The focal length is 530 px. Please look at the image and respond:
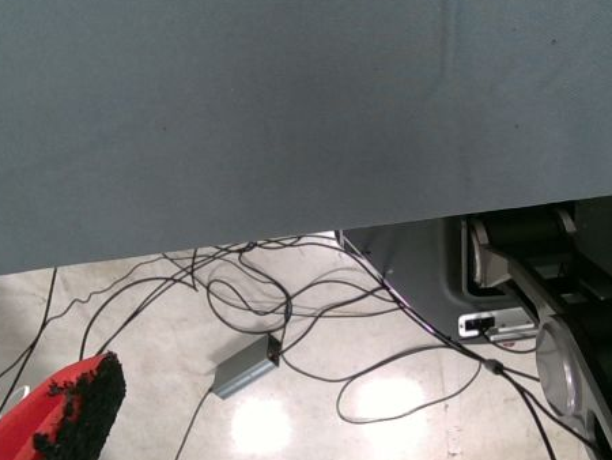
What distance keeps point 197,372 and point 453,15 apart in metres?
1.419

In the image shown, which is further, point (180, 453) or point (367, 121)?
point (180, 453)

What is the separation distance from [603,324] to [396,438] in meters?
1.251

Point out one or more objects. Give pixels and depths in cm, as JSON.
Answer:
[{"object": "small box", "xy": [244, 365], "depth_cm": 140.2}]

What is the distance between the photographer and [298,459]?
1.687m

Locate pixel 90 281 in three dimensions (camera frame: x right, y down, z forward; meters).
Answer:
(-0.534, 0.128, 1.340)

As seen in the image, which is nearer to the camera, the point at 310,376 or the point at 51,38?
the point at 51,38

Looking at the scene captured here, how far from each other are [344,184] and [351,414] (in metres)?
1.452

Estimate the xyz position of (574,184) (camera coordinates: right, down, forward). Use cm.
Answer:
(13.0, -2.2, 24.9)

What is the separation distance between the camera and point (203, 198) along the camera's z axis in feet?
0.835

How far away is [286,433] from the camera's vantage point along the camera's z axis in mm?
1624

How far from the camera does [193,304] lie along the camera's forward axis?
1.374m

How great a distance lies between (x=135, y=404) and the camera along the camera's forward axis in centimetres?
156.4

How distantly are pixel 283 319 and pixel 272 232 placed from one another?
3.787ft

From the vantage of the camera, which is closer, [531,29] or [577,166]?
[531,29]

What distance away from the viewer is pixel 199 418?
1.593 m

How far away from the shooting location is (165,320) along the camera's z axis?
4.595 feet

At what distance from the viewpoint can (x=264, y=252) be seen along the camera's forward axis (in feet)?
4.234
